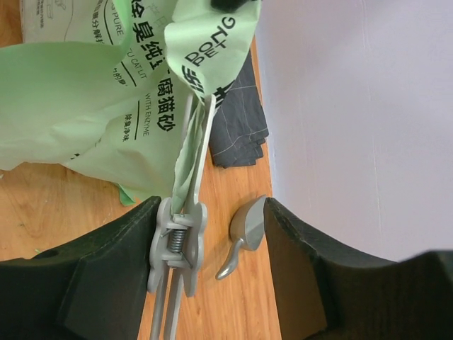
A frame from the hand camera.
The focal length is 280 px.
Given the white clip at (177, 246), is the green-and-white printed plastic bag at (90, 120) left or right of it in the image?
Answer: left
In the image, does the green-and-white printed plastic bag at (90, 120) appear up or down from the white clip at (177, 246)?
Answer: up
